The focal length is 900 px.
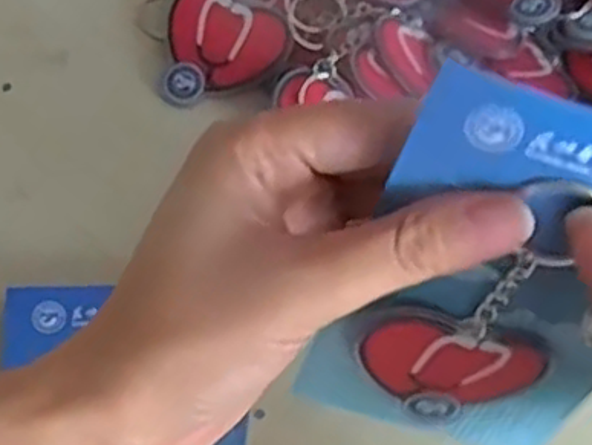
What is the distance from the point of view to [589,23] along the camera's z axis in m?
0.391

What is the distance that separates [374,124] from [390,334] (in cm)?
5.9

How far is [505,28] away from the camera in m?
0.393

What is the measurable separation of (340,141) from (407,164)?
0.065 feet

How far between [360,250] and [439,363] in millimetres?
60

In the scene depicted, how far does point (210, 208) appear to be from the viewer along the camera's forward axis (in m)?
0.223

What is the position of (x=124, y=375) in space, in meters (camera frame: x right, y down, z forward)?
(-0.041, 0.037, 0.213)

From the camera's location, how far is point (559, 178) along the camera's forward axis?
0.206 meters

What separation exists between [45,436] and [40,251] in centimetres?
13.5

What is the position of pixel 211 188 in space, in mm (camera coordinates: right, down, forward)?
(-21, -8, 225)

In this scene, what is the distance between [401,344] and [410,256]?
0.046m

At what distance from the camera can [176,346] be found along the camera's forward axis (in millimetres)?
210

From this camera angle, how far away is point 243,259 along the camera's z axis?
214 millimetres

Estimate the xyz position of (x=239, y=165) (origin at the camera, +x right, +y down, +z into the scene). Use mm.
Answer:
(-14, -14, 223)

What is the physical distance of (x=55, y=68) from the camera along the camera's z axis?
374 mm

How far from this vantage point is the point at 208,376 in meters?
0.213

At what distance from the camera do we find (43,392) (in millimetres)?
219
